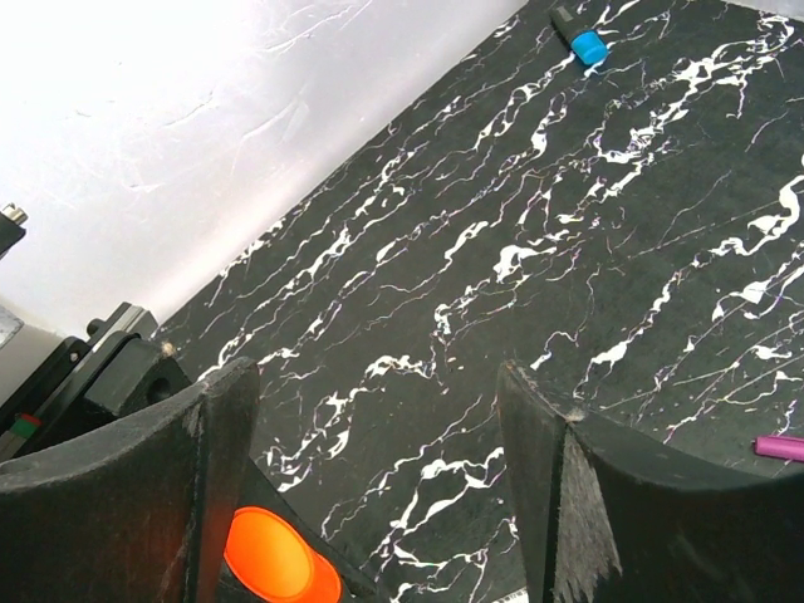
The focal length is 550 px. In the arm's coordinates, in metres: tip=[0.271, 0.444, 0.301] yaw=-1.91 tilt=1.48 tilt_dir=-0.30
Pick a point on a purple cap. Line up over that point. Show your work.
Purple cap: pixel (795, 449)
Where the gripper would land: (550, 547)
Gap right in the image: about 0.158 m
Gap up in the image: about 0.041 m
Image right, in the arm's axes = (cos(yaw), sin(yaw)) = (cos(-1.91), sin(-1.91)) = (-0.333, -0.943)
Image up, in the arm's axes = (-sin(yaw), cos(yaw)) = (0.943, -0.333)
Move = gap right * image right + gap up * image up = 0.158 * (-0.333, -0.943) + 0.041 * (0.943, -0.333) = (-0.014, -0.163) m
Goal = tip + move = (0.271, 0.444) + (-0.014, -0.163) = (0.257, 0.281) m
Distance to move = sqrt((-0.014)^2 + (-0.163)^2) = 0.164 m
Lined up already (within 0.02 m)? 0.164 >= 0.02, so no
